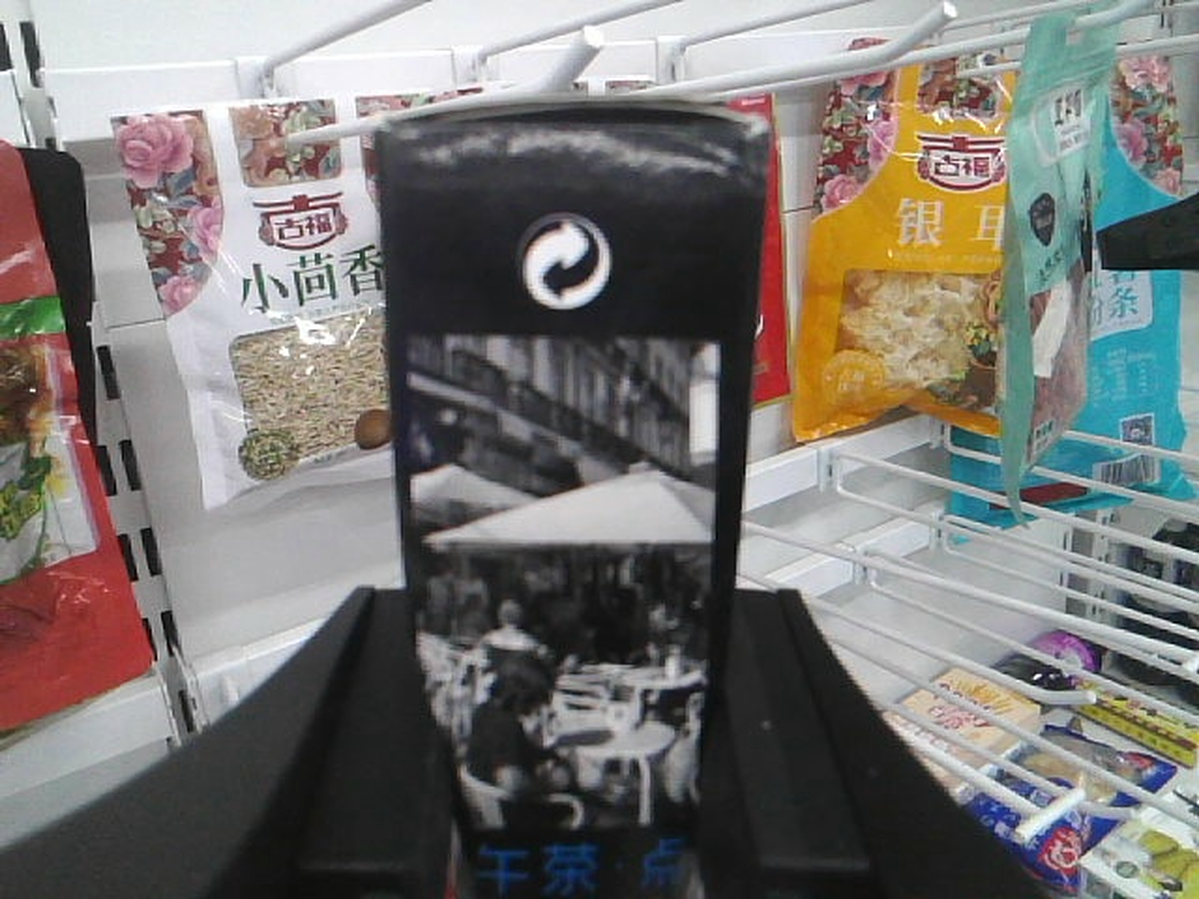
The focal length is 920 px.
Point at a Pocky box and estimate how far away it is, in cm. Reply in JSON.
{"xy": [572, 244], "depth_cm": 7.3}
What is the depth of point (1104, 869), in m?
0.728
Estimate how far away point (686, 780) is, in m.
0.092
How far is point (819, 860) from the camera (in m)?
0.071
